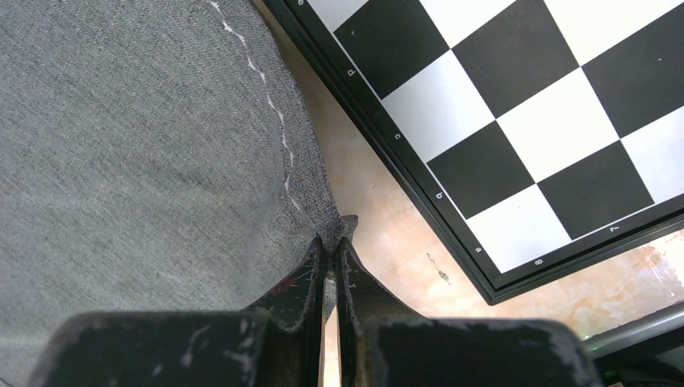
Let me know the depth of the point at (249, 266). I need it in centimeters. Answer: The depth is 23.3 cm.
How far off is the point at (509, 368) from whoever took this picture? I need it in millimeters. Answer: 30 mm, roughly.
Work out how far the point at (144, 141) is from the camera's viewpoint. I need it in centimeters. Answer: Roughly 21.1 cm.
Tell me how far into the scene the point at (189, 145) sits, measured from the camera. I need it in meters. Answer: Depth: 0.205 m.
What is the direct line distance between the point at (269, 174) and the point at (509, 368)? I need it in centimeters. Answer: 18.2 cm or so.
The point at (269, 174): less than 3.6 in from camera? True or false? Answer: False
